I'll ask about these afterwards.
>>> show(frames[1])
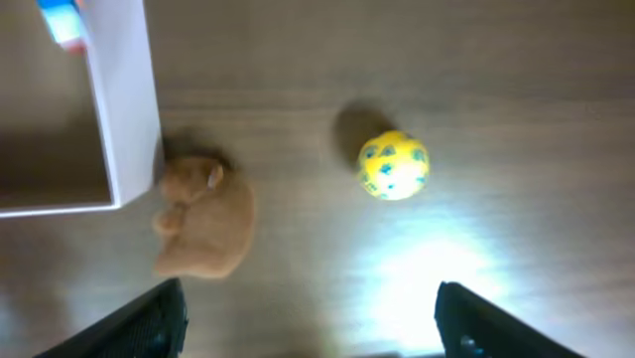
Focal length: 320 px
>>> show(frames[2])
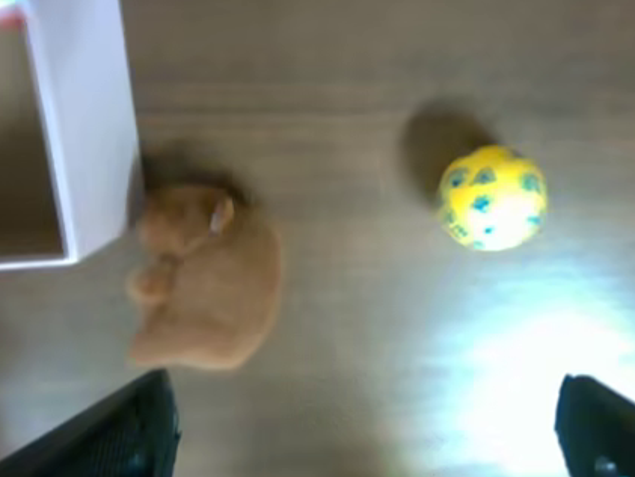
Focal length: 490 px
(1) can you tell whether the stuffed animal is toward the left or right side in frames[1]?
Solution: Left.
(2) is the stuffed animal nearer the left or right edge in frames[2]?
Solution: Left.
